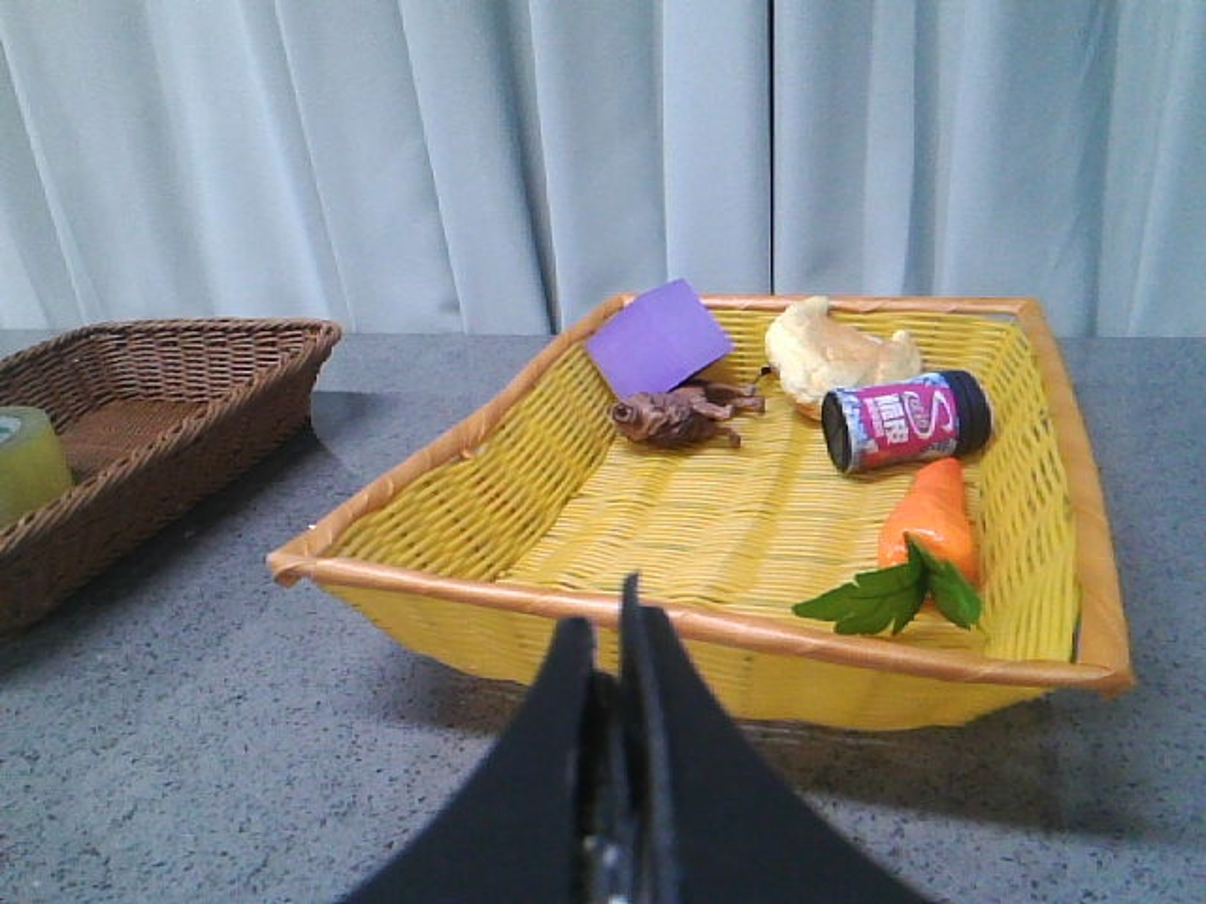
A guess about which side of the toy carrot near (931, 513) the purple block near (664, 338) is on turned out correct. Which side was guessed, right or left?
A. right
B. left

B

If someone said the toy carrot is nearer the camera than the purple block near (664, 338), would they be right or wrong?
A. right
B. wrong

A

If this image were mirrored top-to-bottom, would the toy carrot then be to the right or left of the purple block near (664, 338)?
A. left
B. right

B

